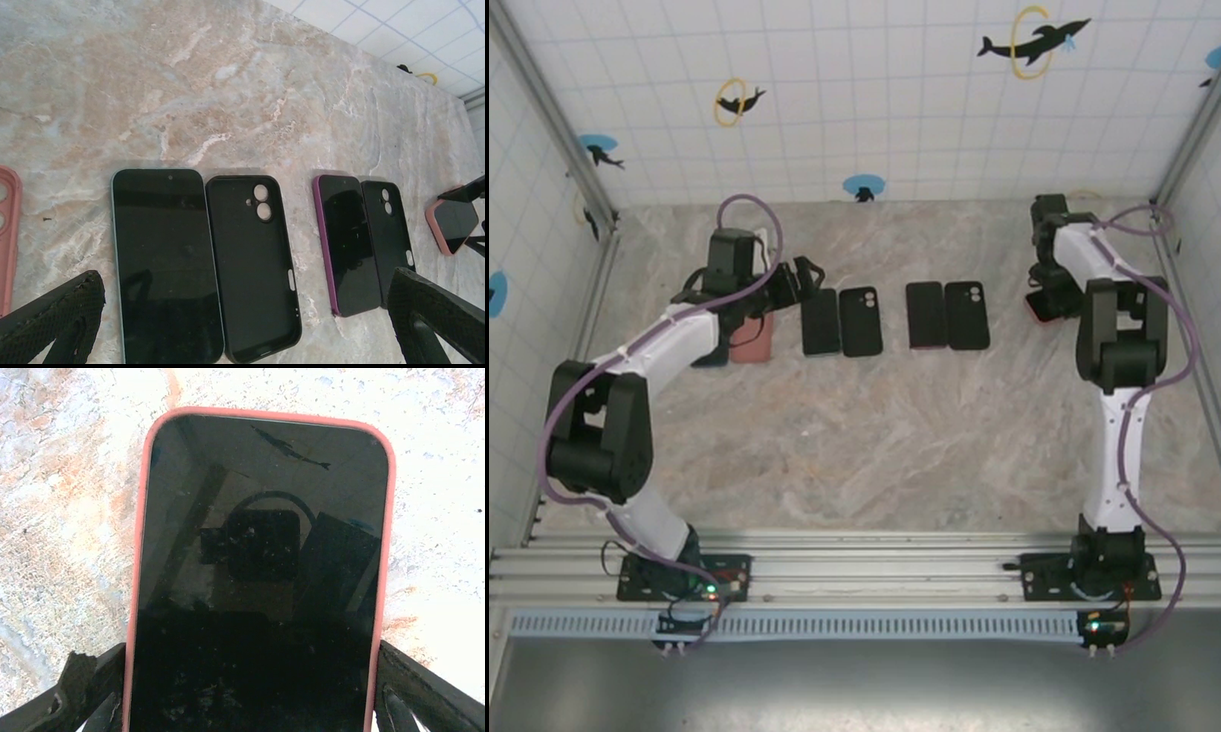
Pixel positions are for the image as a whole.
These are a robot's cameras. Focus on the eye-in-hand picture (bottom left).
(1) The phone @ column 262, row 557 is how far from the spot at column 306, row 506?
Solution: 1.9 cm
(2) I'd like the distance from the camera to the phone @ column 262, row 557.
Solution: 8.4 cm
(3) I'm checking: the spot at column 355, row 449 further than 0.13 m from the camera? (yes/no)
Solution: No
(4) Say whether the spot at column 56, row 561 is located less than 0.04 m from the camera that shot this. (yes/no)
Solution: No
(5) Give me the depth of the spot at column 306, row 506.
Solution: 8.5 cm
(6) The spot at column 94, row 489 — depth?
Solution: 9.5 cm
